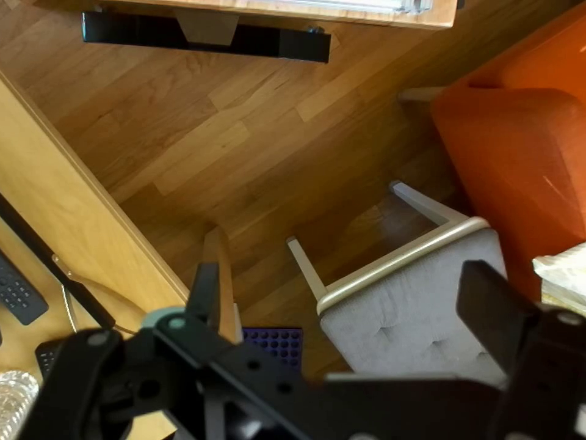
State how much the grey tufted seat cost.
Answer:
I can't tell its price from the photo.
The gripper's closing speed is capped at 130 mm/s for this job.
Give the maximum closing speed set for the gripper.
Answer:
130 mm/s
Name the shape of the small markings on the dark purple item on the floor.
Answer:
They are round.
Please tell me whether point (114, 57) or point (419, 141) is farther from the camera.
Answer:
point (419, 141)
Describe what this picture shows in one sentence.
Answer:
A view past a dark gripper shows a wooden floor with a grey tufted seat, an orange piece of furniture, and wooden surfaces, one of which holds remotes and a glass object.
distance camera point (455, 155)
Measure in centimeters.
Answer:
110.9
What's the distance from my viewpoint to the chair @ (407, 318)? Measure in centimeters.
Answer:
101.5
